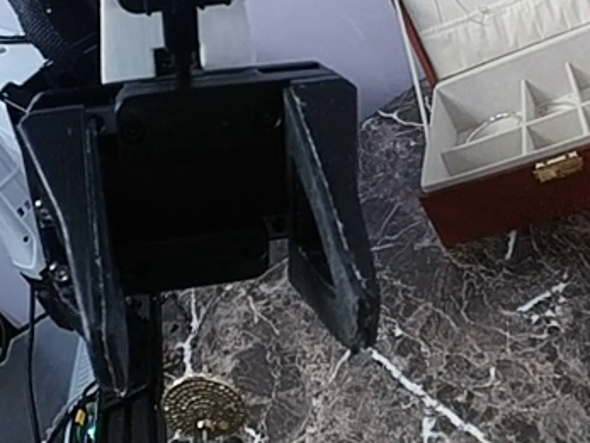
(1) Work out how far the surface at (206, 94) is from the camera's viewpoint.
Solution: around 6.4in
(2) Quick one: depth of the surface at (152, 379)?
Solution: around 21.9in
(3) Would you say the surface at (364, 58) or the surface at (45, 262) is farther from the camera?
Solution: the surface at (364, 58)
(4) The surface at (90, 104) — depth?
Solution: around 6.5in
